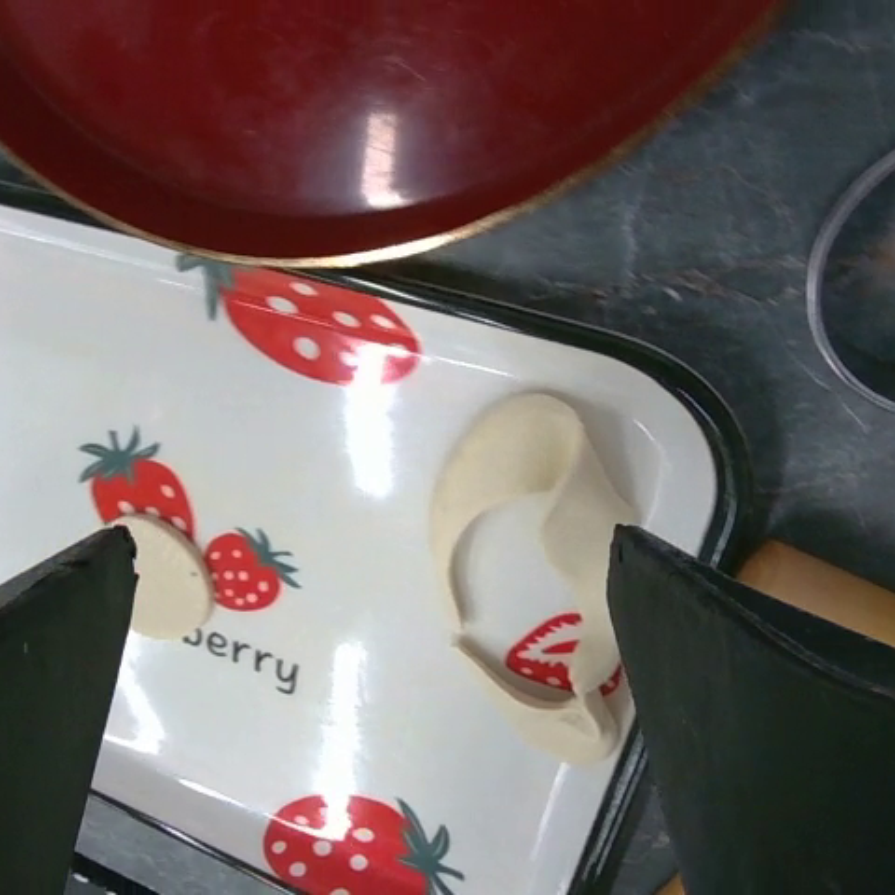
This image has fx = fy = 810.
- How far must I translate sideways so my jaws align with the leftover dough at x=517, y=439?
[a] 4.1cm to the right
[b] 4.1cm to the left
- a
